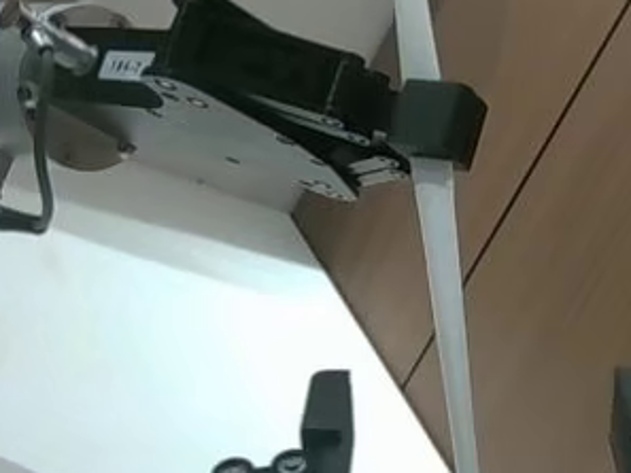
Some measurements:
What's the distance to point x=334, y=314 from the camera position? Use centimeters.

Its depth is about 78.7 cm.

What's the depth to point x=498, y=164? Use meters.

0.709 m.

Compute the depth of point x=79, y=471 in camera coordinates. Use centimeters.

Roughly 47.9 cm.

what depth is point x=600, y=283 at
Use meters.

Somewhere near 0.574 m.

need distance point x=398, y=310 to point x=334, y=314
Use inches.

Somewhere around 2.4 in.

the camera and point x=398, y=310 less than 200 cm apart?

Yes.

